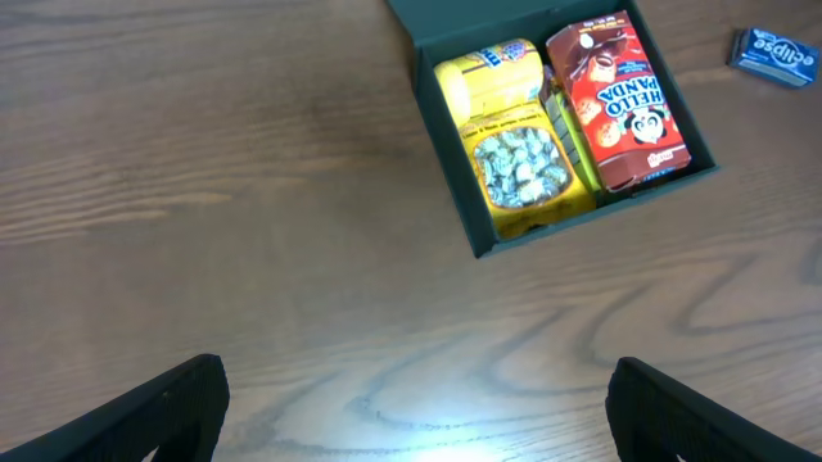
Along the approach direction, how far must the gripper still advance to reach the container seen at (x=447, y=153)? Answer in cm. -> 30.1 centimeters.
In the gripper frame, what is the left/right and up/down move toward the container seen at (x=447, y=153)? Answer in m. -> 0.031 meters right, then 0.031 meters down.
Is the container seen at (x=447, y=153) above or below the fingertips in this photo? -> Above.
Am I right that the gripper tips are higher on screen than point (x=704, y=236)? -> No.
